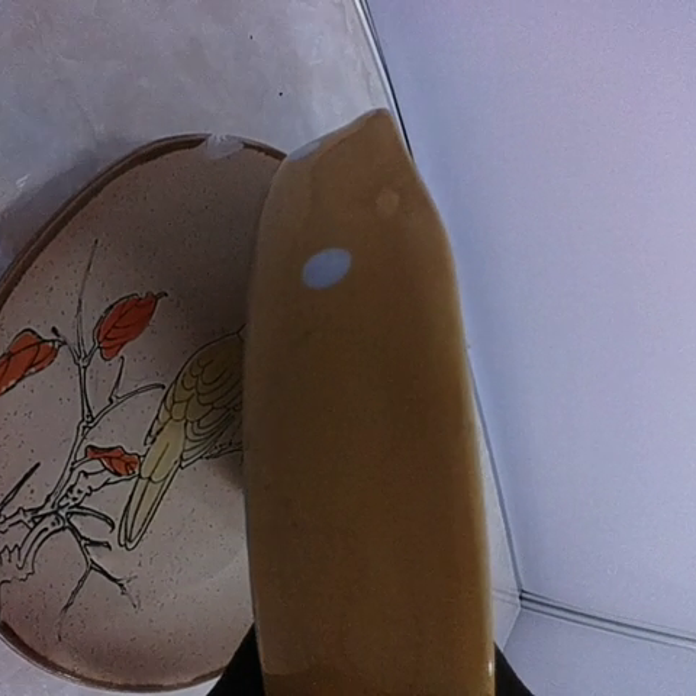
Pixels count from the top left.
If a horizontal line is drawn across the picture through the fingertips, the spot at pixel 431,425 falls above it.
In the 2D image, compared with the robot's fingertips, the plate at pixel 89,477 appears higher.
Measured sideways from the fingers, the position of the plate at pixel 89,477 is 8.4 cm left.
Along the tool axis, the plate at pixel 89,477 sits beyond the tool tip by 4.5 cm.
